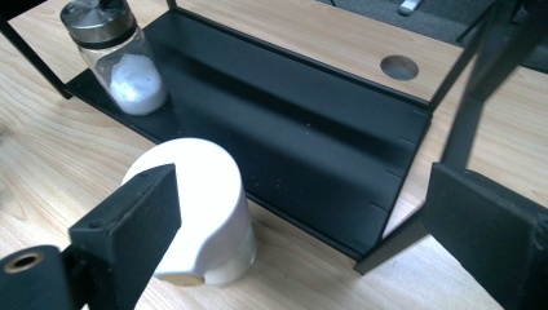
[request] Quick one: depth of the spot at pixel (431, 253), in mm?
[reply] 243 mm
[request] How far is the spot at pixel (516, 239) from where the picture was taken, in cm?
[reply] 6.3 cm
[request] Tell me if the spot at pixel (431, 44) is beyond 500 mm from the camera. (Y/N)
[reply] N
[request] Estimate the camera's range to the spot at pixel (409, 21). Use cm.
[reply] 147.4 cm
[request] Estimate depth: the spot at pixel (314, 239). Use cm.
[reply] 25.1 cm
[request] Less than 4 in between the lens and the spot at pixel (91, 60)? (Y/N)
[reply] N
